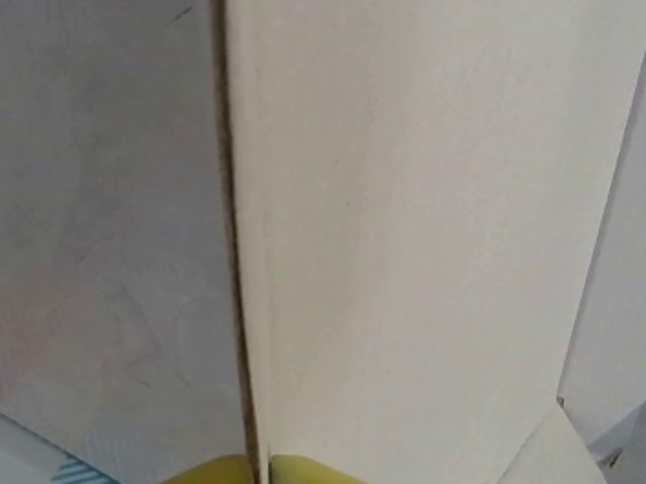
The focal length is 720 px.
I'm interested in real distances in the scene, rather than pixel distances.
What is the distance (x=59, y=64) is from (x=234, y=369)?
0.645ft

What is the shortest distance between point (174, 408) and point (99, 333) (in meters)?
0.07

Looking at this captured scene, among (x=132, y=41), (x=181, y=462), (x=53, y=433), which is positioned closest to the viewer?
(x=132, y=41)

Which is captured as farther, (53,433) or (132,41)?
(53,433)

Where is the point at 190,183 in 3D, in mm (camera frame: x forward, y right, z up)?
(305, -57, 25)

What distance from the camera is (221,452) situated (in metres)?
0.49

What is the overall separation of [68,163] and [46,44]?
0.07m

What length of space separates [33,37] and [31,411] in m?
0.42

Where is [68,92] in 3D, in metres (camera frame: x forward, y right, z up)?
(0.294, -0.108, 0.064)

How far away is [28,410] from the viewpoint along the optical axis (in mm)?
607

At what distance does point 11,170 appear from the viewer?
0.35 metres

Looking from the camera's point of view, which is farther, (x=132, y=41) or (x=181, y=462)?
(x=181, y=462)

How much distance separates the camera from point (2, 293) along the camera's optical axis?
1.512 ft

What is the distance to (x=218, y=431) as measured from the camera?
0.47 m

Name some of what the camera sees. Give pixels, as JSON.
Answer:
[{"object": "thin panel", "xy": [440, 114]}]

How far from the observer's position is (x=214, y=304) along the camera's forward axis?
365 millimetres

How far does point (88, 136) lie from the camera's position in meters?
0.31

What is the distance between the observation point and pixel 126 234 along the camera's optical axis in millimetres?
353
